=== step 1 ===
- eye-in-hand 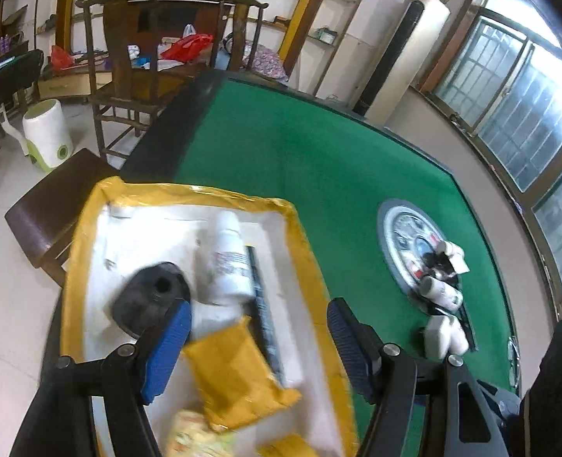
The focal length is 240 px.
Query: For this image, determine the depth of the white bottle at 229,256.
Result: 18.3 centimeters from the camera.
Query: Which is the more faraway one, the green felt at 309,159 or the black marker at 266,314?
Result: Looks like the green felt.
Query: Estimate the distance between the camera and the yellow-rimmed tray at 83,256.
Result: 12.1 centimeters, roughly.
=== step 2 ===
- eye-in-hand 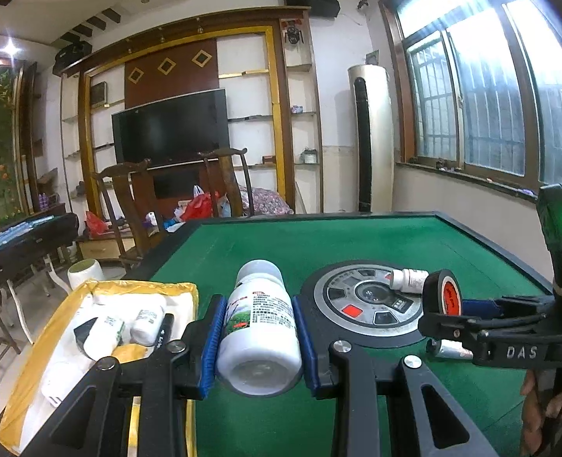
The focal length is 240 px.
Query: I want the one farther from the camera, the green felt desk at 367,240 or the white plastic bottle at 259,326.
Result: The green felt desk is farther.
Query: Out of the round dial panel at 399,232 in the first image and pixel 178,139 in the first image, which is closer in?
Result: Pixel 178,139 in the first image is closest.
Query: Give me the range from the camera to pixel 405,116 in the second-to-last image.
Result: Pixel 405,116 in the second-to-last image sits about 173.5 centimeters away.
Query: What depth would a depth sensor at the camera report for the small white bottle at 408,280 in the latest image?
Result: The depth is 31.3 centimeters.
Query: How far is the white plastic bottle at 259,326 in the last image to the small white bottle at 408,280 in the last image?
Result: About 30.7 centimeters.
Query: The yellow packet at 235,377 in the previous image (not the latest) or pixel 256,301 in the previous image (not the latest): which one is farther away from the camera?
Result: Pixel 256,301 in the previous image (not the latest) sits farther back.
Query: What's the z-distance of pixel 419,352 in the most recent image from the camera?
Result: I'd say 21.7 centimeters.
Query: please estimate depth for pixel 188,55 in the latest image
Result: 183.5 centimeters, roughly.
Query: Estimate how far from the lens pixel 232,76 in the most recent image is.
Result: Estimated at 195.5 centimeters.
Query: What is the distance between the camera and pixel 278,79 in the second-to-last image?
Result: 167.6 centimeters from the camera.
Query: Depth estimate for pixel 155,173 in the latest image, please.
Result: Approximately 216.2 centimeters.
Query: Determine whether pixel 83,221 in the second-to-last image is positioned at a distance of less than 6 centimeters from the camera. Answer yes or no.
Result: No.
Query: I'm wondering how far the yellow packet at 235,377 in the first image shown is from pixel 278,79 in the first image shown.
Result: 201.4 centimeters or so.
